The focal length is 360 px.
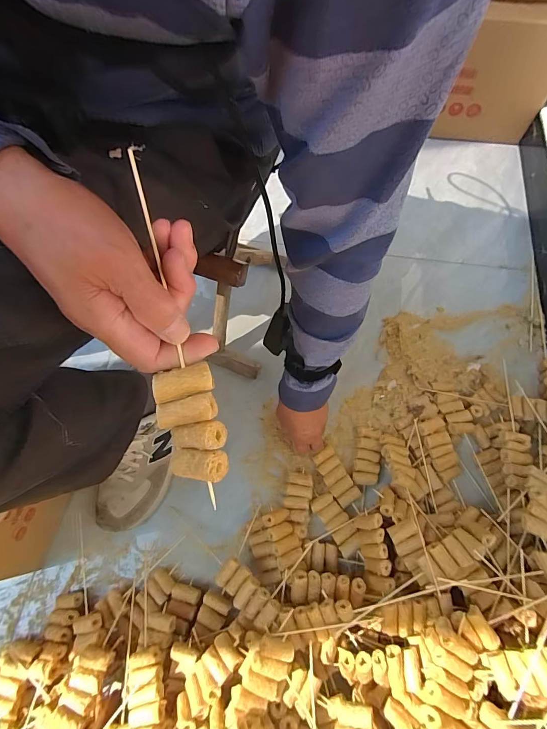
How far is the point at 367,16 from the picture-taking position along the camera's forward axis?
146 mm

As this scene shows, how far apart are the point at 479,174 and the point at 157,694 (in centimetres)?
108.6

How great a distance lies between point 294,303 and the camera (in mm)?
393

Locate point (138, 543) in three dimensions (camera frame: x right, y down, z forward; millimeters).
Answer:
(-204, 271, 551)

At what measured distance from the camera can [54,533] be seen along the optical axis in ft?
1.828

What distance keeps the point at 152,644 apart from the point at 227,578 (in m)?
0.110

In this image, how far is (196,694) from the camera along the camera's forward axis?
0.416 m

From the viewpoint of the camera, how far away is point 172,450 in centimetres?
57.7

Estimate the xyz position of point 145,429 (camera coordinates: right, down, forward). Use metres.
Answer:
(-0.182, 0.093, 0.515)

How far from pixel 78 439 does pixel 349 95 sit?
33.2cm

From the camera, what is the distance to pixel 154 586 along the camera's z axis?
518 millimetres

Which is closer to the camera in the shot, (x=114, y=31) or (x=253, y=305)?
(x=114, y=31)

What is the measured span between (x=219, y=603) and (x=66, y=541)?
255 mm

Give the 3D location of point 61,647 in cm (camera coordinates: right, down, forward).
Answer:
(-27.8, 37.1, 48.1)

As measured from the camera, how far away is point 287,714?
0.410m

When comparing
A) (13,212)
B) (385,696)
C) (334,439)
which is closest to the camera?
(13,212)

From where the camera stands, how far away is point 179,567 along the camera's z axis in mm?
537

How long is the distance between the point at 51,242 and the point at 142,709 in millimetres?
500

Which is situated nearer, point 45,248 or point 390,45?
point 390,45

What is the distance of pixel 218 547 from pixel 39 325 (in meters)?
0.447

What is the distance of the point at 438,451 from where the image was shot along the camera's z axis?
0.563 m

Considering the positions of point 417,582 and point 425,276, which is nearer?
point 417,582

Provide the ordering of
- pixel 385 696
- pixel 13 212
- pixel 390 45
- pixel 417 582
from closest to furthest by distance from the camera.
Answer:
pixel 390 45, pixel 13 212, pixel 385 696, pixel 417 582
